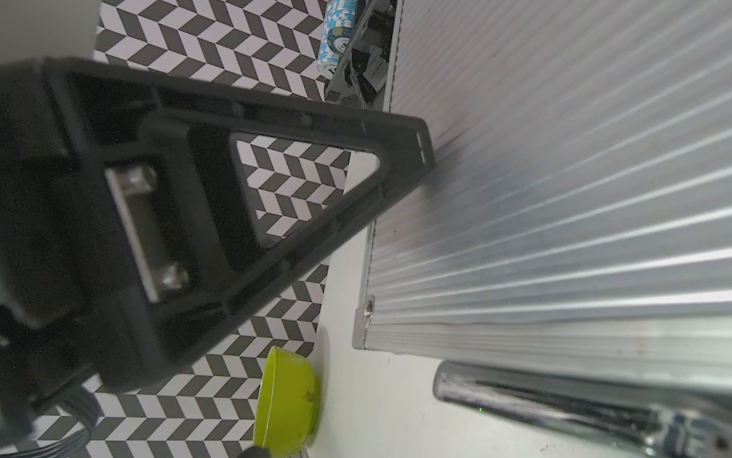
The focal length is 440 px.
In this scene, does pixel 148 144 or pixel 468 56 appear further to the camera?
pixel 468 56

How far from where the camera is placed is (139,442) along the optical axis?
0.556m

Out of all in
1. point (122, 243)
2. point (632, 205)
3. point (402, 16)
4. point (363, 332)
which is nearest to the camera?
point (632, 205)

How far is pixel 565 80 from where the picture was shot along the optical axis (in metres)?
0.088

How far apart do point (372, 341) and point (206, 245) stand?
66 millimetres

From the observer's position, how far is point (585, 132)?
0.262 ft

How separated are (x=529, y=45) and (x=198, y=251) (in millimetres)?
92

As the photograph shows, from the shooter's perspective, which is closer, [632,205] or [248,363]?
[632,205]

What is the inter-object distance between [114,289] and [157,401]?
0.524 metres

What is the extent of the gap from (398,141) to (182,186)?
0.057 meters

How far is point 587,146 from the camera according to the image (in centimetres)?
7.9

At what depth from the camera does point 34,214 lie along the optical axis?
92 mm

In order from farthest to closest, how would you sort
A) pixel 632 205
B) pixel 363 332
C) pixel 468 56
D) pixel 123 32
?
pixel 123 32 → pixel 363 332 → pixel 468 56 → pixel 632 205

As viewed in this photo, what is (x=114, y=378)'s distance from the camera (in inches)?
3.98

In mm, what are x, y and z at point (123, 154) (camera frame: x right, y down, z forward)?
(-50, -15, 98)

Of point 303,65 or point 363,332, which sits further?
point 303,65

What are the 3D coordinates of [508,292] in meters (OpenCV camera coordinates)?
(0.031, 0.013, 0.092)

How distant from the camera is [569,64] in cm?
8.8

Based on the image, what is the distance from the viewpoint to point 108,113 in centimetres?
9.8

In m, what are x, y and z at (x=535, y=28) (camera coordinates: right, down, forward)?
(0.042, -0.046, 0.102)

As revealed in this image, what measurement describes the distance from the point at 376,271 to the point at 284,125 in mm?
66

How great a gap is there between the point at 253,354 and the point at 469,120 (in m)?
0.520

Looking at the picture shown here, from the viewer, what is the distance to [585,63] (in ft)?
0.274
